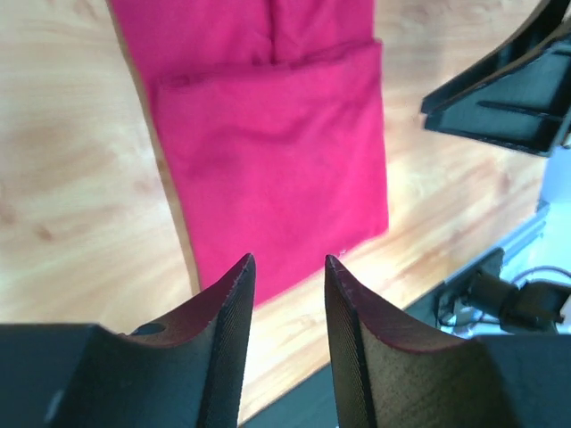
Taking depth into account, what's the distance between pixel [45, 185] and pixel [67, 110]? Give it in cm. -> Around 4.4 cm, point to point.
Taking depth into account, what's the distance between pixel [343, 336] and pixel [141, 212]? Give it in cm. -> Around 18.3 cm, point to point.
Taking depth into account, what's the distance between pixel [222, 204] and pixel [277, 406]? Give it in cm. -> Around 25.5 cm, point to point.
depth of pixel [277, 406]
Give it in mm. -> Around 380 mm.
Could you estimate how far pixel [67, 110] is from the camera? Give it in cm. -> Estimated at 19.1 cm.
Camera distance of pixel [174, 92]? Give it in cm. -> Roughly 21.1 cm from the viewpoint.
